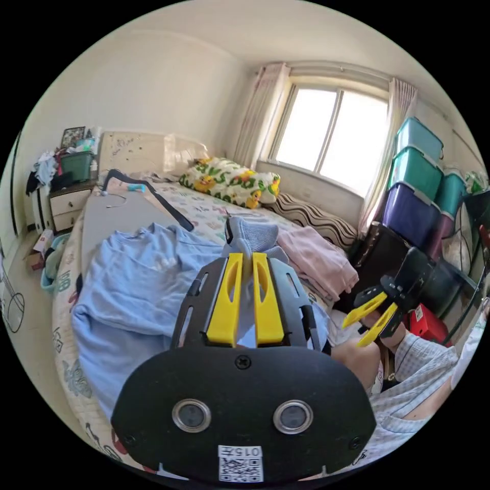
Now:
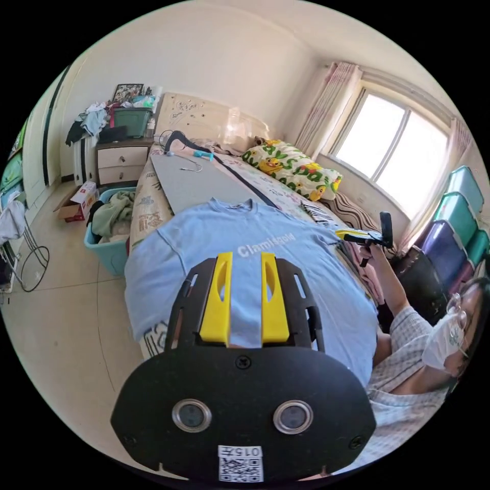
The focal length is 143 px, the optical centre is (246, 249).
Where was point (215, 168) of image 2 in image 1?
[144, 198]
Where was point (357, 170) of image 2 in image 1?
[298, 167]
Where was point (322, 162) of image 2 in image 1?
[261, 168]
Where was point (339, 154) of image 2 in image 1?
[277, 156]
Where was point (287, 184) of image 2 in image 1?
[222, 197]
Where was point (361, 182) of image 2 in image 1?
[304, 178]
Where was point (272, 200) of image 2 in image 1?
[189, 217]
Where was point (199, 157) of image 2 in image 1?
[132, 191]
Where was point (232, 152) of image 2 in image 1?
[171, 179]
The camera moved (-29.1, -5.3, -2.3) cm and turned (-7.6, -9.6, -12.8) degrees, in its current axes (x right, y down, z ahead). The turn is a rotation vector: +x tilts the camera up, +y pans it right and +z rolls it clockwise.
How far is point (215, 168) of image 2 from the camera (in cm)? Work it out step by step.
Match in image 1: (144, 198)
Lens distortion: too large to triangulate
Estimated depth ≈ 93.3 cm
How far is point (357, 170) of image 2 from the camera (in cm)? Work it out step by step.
Match in image 1: (298, 167)
Lens distortion: too large to triangulate
Estimated depth ≈ 147.8 cm
